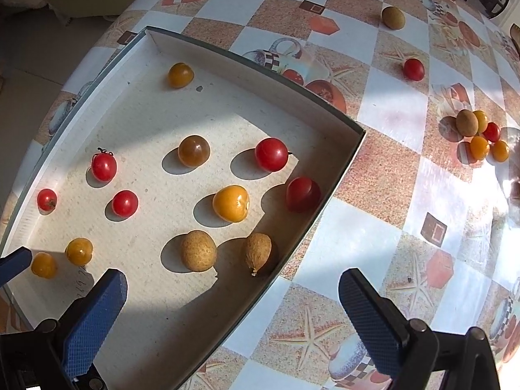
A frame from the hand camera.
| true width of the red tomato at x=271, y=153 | 0.022m |
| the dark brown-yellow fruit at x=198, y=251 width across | 0.023m |
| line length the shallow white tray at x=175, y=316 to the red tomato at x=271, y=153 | 0.135m |
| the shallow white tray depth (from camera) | 0.170m |
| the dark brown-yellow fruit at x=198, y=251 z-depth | 0.151m |
